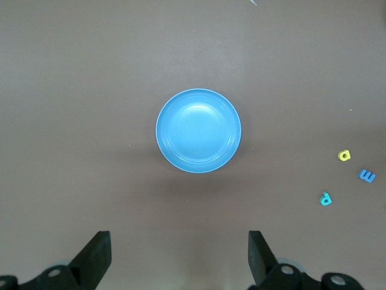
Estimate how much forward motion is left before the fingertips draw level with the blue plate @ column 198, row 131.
approx. 403 mm
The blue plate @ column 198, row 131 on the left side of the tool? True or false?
false
